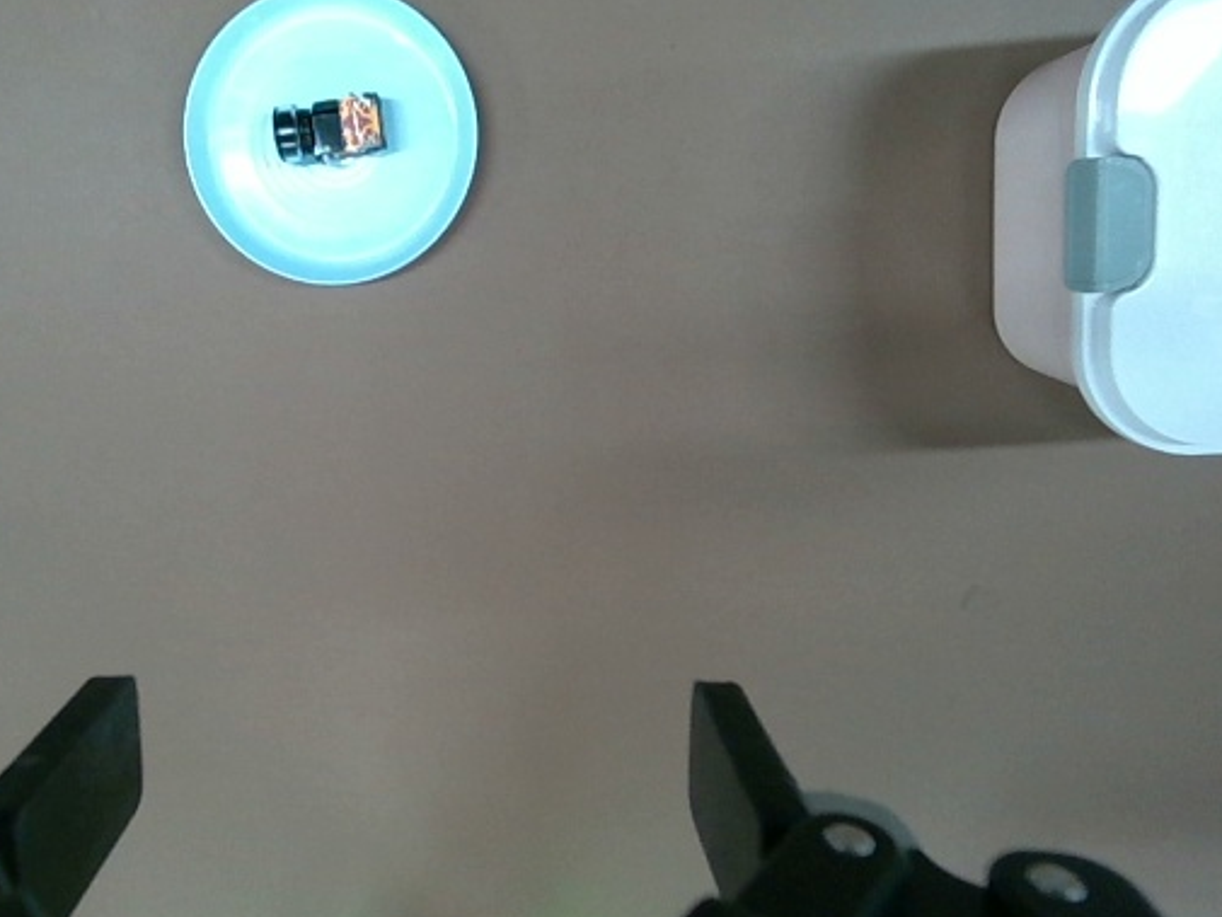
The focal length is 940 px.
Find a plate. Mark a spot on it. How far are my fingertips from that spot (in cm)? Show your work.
Where the fingertips would meet: pixel (415, 732), depth ~ 16.4 cm
Plate: pixel (356, 221), depth ~ 60.8 cm
Forward = object depth - fingertip depth = 60.8 - 16.4 = 44.4 cm
Right of the fingertips ~ -6.6 cm
Down from the fingertips ~ -16.4 cm
Distance = sqrt(forward**2 + right**2 + down**2) = sqrt(44.4**2 + (-6.6)**2 + (-16.4)**2) = 47.8 cm
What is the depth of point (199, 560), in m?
0.652
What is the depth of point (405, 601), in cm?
65.3
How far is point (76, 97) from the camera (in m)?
0.605
